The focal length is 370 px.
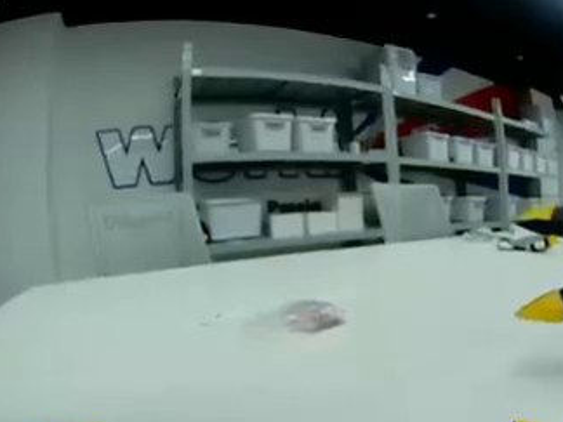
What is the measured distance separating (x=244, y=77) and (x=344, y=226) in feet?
4.352

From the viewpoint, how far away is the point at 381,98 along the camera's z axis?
113.49 inches

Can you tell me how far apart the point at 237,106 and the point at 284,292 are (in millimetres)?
2529

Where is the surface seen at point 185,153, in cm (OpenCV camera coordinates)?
(-57.3, -35.1, 213.2)

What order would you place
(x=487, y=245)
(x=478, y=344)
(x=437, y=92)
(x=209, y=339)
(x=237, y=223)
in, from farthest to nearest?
(x=437, y=92) > (x=237, y=223) > (x=487, y=245) > (x=209, y=339) > (x=478, y=344)

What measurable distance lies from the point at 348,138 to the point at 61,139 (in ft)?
8.138

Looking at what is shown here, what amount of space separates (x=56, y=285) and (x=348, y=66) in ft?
10.948

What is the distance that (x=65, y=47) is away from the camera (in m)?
2.427

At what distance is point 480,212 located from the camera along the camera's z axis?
3445 millimetres

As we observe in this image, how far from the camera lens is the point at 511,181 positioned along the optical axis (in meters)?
4.073

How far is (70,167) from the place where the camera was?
8.004 ft

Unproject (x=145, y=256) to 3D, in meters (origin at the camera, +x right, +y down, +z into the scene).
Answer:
(-0.511, 0.155, 1.303)

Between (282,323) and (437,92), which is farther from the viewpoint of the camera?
(437,92)

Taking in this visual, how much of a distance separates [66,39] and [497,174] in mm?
4563

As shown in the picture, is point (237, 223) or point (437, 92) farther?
point (437, 92)

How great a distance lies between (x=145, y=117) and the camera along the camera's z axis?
2702 mm

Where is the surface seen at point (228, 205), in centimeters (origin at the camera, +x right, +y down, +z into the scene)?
(-36.2, -4.0, 250.5)

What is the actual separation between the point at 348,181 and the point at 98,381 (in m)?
3.240

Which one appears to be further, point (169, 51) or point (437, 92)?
point (437, 92)

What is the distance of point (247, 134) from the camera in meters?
2.404

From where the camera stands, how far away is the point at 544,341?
0.325 metres

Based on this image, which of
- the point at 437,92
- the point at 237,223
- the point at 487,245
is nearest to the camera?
the point at 487,245

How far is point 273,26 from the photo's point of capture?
320.0 cm
